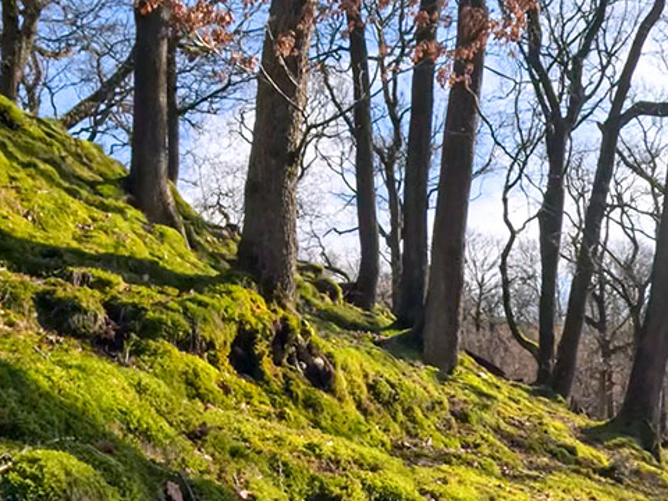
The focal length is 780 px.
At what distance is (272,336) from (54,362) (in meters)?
2.24

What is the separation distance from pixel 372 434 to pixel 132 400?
99.7 inches

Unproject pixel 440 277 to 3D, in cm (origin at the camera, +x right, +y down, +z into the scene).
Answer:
(140, 37, 1015)

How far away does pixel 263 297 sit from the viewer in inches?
256

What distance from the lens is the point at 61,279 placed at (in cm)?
549

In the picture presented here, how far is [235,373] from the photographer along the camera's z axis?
18.5ft

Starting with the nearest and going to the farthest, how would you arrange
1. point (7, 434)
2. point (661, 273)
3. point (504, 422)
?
point (7, 434) < point (504, 422) < point (661, 273)

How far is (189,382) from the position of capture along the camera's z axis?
200 inches

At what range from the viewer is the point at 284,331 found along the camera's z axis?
6321 mm

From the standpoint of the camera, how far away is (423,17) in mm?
6727

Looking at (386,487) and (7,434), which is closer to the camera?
(7,434)

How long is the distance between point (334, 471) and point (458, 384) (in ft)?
18.0

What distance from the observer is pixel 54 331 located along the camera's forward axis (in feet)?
16.1

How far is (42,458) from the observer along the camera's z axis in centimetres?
301

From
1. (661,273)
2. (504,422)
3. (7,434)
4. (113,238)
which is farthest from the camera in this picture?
(661,273)

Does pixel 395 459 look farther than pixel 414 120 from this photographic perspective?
No

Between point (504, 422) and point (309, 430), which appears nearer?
point (309, 430)

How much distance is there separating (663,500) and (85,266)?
6726mm

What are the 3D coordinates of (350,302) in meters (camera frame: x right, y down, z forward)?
(0.31, 0.96, 14.14)

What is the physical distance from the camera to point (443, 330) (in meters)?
10.3

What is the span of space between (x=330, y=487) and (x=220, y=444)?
67 centimetres

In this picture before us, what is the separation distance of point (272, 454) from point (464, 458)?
2.92 m

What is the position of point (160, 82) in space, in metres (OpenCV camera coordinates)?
(-1.87, -1.81, 9.00)
